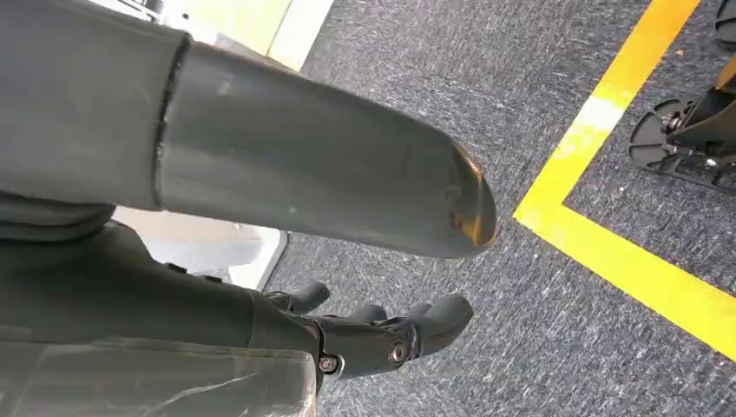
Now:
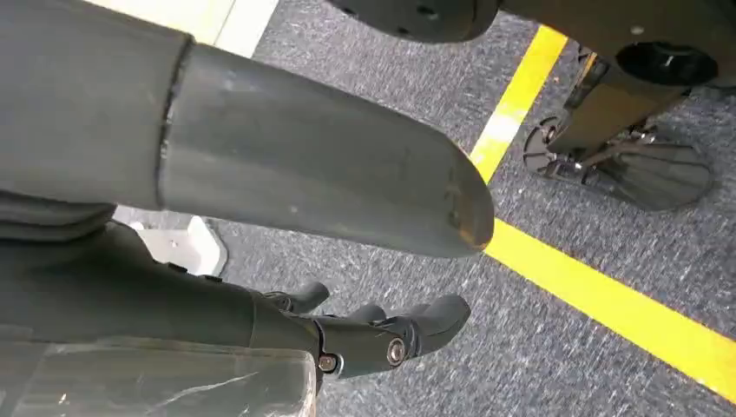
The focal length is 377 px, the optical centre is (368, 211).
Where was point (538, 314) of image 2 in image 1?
[639, 337]
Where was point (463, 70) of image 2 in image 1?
[553, 46]
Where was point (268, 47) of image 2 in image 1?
[333, 26]
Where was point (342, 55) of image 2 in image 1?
[411, 32]
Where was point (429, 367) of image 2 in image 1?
[498, 380]
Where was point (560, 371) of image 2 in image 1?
[667, 408]
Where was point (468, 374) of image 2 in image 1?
[545, 394]
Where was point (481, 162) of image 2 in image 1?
[571, 153]
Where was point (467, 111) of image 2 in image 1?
[557, 94]
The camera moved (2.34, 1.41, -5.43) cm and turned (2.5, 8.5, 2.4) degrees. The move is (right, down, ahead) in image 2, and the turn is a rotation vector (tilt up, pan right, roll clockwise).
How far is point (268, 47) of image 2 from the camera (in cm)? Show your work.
Same point in image 1: (333, 26)
Lens distortion: small
Corrected for the turn = (333, 26) rotated by (-2.5, -8.5, -2.4) degrees = (269, 44)
Shift in y = 44 - 47 = -3 px, too small to triangulate
Depth by eye ~ 137.6 cm
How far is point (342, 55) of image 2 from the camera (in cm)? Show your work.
Same point in image 1: (411, 32)
Lens distortion: small
Corrected for the turn = (411, 32) rotated by (-2.5, -8.5, -2.4) degrees = (348, 52)
Shift in x = 348 - 342 = 6 px, too small to triangulate
Depth by eye ~ 110.2 cm
